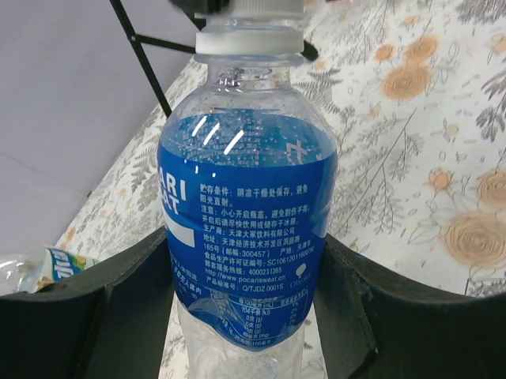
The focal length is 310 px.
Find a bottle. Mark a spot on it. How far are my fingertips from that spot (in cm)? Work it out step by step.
Where the fingertips would meet: at (243, 229), depth ≈ 14.9 cm
Bottle: at (248, 155), depth ≈ 8.1 cm
Forward = object depth − fingertip depth = 8.1 − 14.9 = -6.8 cm
Right of the fingertips ≈ 0.2 cm
Down from the fingertips ≈ -2.8 cm
Distance = √(forward² + right² + down²) = √((-6.8)² + 0.2² + (-2.8)²) = 7.4 cm
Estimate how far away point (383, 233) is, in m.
0.258
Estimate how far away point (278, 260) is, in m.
0.094
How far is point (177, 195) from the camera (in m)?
0.090
